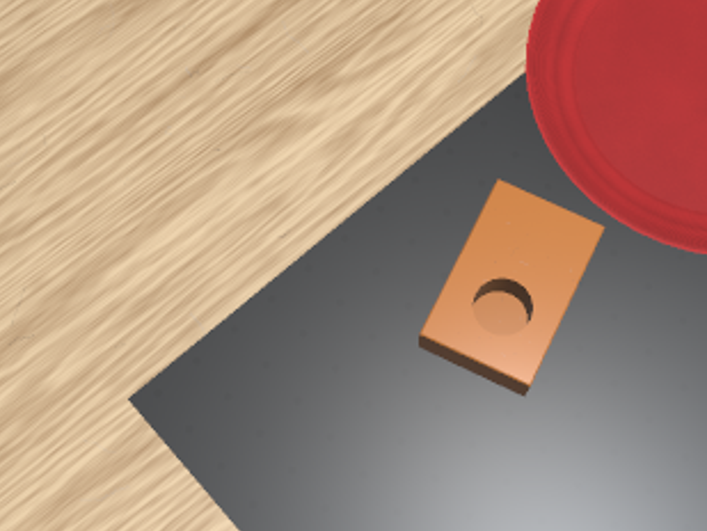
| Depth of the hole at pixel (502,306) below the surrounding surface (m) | 0.014 m |
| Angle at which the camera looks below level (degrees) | 70 degrees |
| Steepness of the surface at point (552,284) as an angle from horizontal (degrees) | 0 degrees |
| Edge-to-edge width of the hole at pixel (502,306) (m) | 0.020 m |
